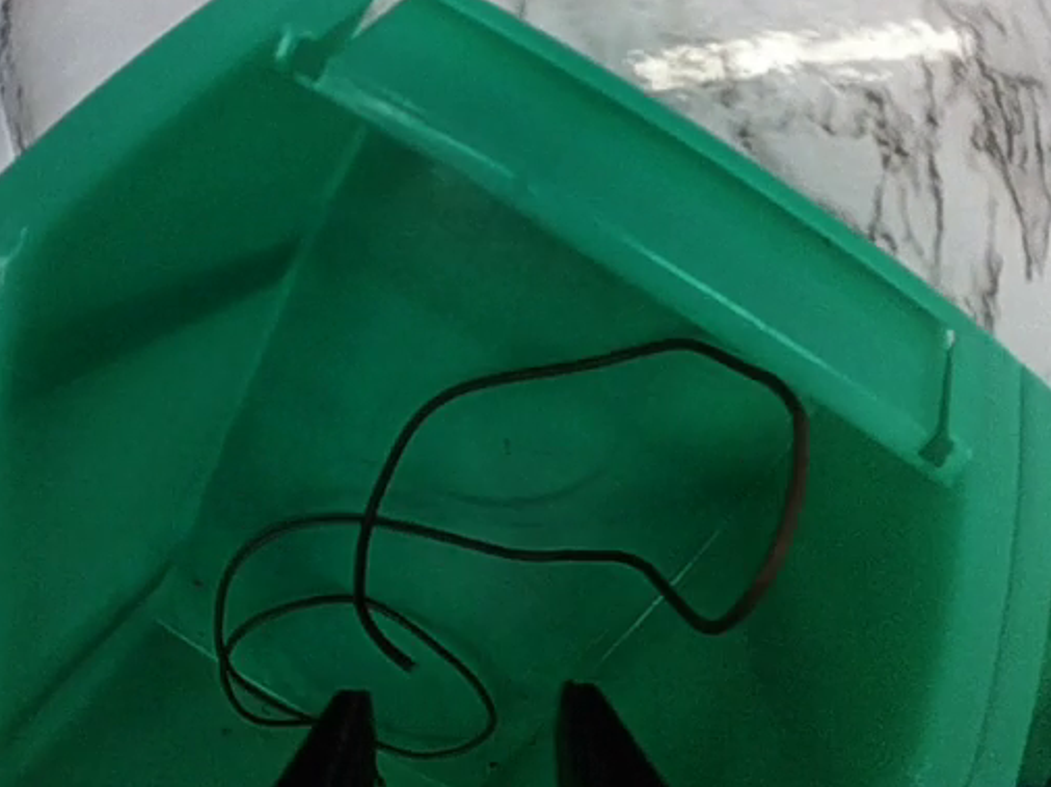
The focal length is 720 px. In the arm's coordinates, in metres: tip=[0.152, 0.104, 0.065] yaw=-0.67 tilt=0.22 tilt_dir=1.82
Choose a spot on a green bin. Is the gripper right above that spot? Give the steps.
Green bin: at (125, 385)
Spot straight below the gripper: (510, 530)
Error right in the picture ≈ -0.054 m
Error up in the picture ≈ 0.044 m
Picture right, in the arm's axes = (cos(yaw), sin(yaw)) = (cos(-0.67), sin(-0.67)) = (0.784, -0.621)
Picture up, in the arm's axes = (-sin(yaw), cos(yaw)) = (0.621, 0.784)
Move = error right * picture right + error up * picture up = -0.054 * (0.784, -0.621) + 0.044 * (0.621, 0.784) = (-0.015, 0.068) m
Target = tip + move = (0.152, 0.104) + (-0.015, 0.068) = (0.137, 0.172) m
Distance to move = sqrt((-0.015)^2 + 0.068^2) = 0.070 m
Lined up (within 0.02 m)? 0.070 >= 0.02, so no
